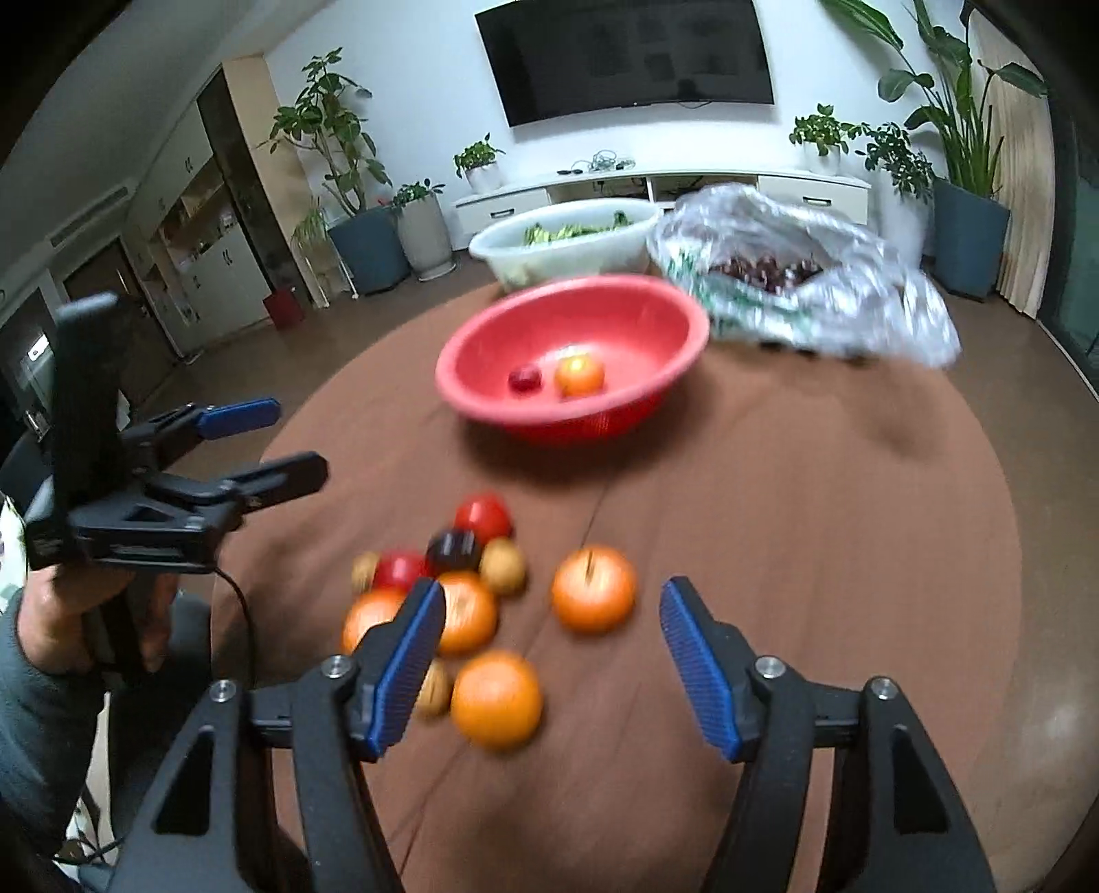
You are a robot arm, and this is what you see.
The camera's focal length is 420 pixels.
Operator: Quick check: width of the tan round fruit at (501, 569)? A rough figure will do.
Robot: About 23 mm.
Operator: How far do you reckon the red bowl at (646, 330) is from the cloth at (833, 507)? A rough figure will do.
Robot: About 198 mm.
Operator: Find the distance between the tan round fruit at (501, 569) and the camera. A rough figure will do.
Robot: About 202 mm.
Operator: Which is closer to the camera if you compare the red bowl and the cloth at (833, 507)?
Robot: The cloth.
